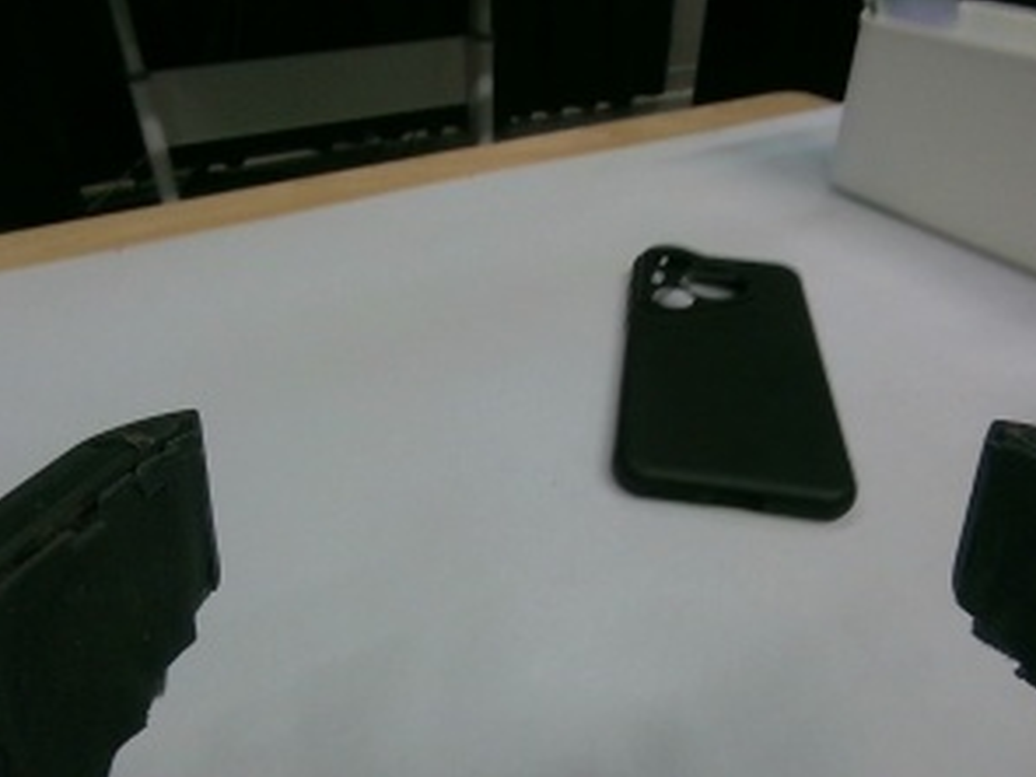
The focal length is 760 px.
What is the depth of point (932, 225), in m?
0.411
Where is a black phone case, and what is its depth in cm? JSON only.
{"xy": [729, 379], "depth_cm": 28.1}
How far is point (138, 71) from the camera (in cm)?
144.2
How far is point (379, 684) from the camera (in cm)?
19.1
